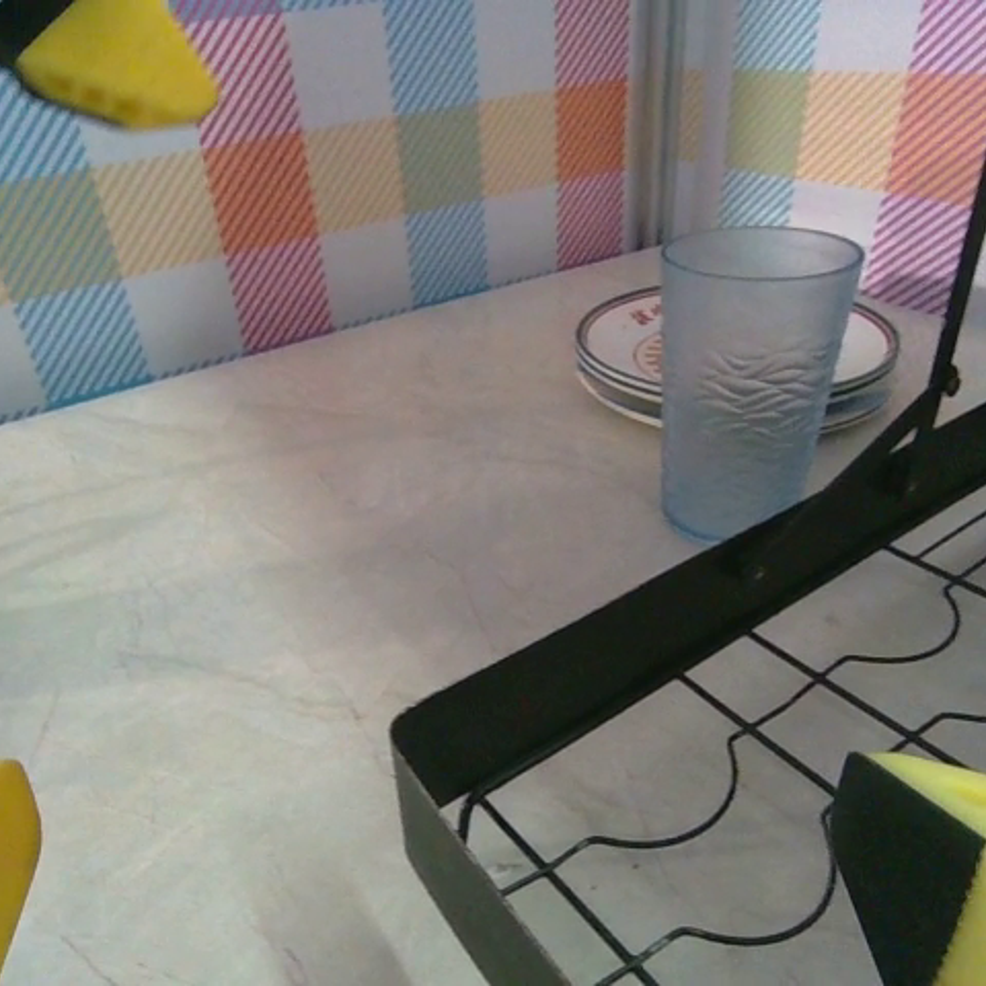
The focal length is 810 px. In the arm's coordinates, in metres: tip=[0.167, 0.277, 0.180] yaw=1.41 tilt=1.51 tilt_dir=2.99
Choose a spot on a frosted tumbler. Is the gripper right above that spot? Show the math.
Frosted tumbler: pixel (756, 298)
Where the gripper would land: below the picture
Offset right in the picture ≈ 0.129 m
Offset up in the picture ≈ 0.257 m
Picture right, in the arm's axes = (cos(yaw), sin(yaw)) = (cos(1.41), sin(1.41)) = (0.160, 0.987)
Picture up, in the arm's axes = (-sin(yaw), cos(yaw)) = (-0.987, 0.160)
Move = offset right · picture right + offset up · picture up = 0.129 · (0.160, 0.987) + 0.257 · (-0.987, 0.160) = (-0.233, 0.168) m
Goal = tip + move = (0.167, 0.277) + (-0.233, 0.168) = (-0.066, 0.445) m
Distance to move = √((-0.233)² + 0.168²) = 0.287 m
Lined up (within 0.02 m)? 0.287 ≥ 0.02, so no
